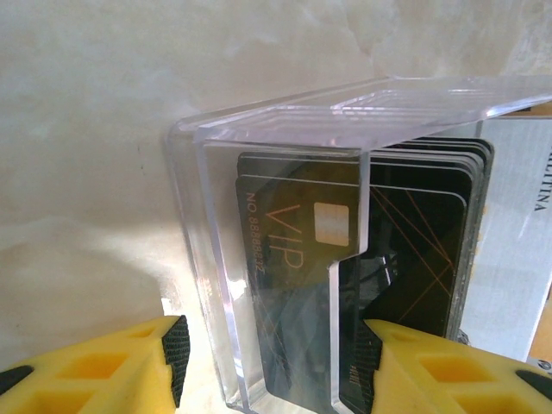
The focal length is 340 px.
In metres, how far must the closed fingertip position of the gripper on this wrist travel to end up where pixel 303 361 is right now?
0.013

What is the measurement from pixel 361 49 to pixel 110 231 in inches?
3.95

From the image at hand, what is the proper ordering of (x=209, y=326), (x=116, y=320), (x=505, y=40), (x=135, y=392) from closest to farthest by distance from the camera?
(x=135, y=392)
(x=116, y=320)
(x=209, y=326)
(x=505, y=40)

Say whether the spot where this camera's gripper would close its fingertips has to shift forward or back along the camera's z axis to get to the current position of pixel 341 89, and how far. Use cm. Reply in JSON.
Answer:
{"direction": "forward", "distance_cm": 2.3}

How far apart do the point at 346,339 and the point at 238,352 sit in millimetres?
45

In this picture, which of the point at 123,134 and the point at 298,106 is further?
the point at 298,106

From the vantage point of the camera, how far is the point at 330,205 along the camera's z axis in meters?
0.071

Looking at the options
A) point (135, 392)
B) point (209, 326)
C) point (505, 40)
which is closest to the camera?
point (135, 392)

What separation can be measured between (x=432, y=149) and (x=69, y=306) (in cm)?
9.0

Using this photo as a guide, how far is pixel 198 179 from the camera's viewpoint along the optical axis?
0.091 m

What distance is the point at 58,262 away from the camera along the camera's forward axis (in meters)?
0.075

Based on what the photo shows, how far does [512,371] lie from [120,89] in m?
0.097

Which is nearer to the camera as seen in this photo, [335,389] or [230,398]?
[335,389]

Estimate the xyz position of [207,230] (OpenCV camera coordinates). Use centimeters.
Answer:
(-1.8, 0.6, 9.8)

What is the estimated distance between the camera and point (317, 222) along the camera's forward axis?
0.245 ft

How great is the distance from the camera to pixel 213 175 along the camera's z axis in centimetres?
9.0

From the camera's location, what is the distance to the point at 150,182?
0.274 feet

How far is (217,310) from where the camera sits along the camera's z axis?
11.0 cm

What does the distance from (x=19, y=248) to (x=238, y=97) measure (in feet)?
0.205

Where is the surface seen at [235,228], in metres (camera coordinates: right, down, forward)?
(-0.010, 0.005, 0.096)

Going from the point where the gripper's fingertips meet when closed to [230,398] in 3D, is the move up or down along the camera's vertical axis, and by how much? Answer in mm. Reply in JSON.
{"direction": "down", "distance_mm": 37}

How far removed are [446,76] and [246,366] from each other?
6.15 inches

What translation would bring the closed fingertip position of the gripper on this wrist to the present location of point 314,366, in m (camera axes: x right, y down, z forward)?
(0.012, 0.010, 0.001)

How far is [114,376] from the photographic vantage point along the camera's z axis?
2.39 inches

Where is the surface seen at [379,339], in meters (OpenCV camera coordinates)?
(0.025, 0.029, 0.076)

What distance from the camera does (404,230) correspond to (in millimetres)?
73
